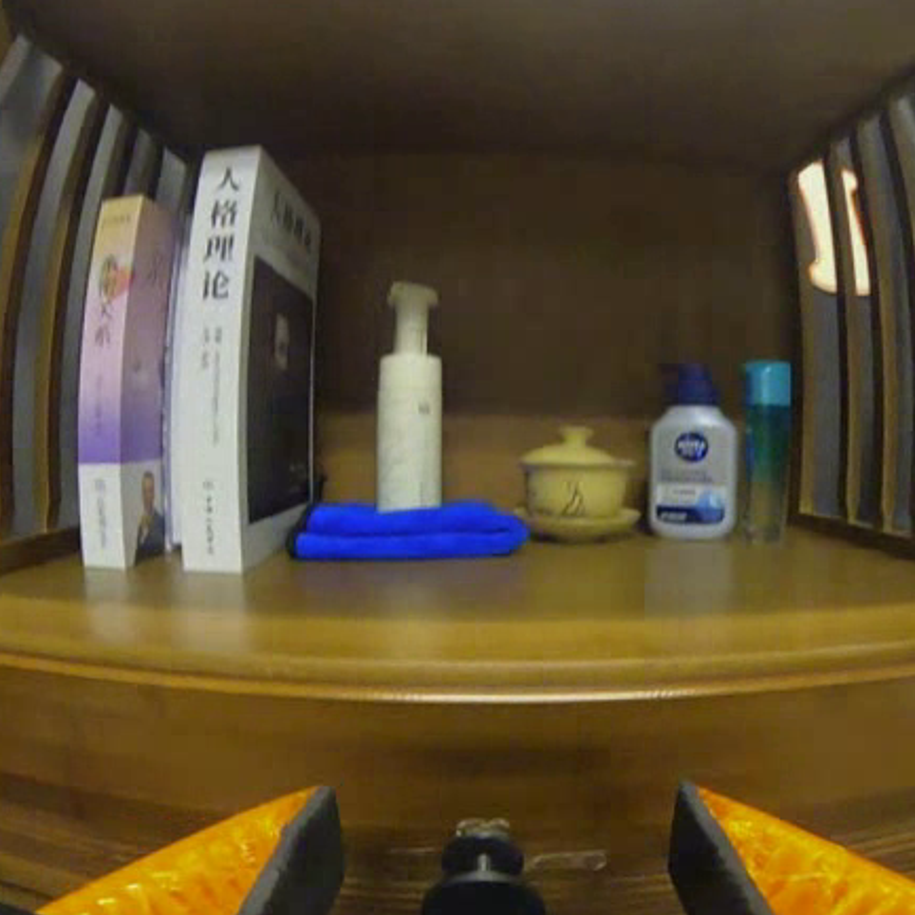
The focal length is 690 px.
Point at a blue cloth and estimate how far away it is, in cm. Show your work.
Pixel: (353, 533)
Edge pixels: (298, 532), (524, 528)
Span in pixels = sqrt((524 - 298)^2 + (532 - 528)^2) = 226 px
Physical span: about 13.1 cm
Distance from the camera = focal length * physical span / span in pixels = 690 * 13.1 / 226 = 40.0 cm
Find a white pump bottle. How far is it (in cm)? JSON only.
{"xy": [411, 375], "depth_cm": 43.9}
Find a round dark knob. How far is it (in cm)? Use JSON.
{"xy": [484, 913], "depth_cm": 15.4}
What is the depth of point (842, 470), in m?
0.466
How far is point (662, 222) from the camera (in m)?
0.526
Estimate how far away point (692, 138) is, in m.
0.460
